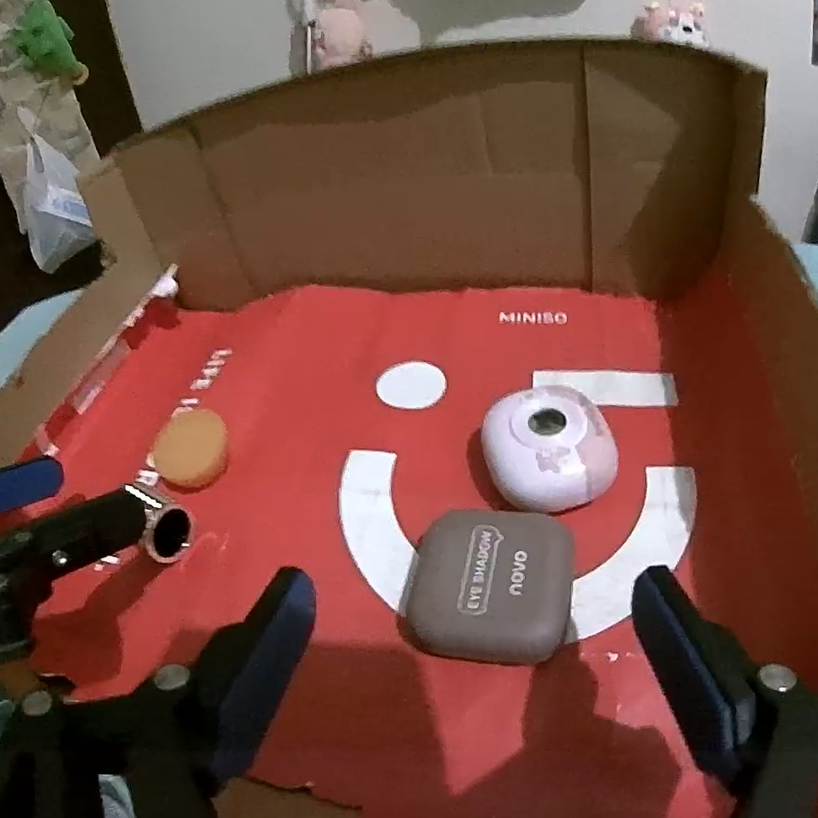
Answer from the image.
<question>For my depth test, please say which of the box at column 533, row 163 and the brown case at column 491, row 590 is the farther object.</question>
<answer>box</answer>
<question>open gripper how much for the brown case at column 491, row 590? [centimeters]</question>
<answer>4.8</answer>
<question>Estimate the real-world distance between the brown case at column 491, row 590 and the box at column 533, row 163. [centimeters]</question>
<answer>19.3</answer>
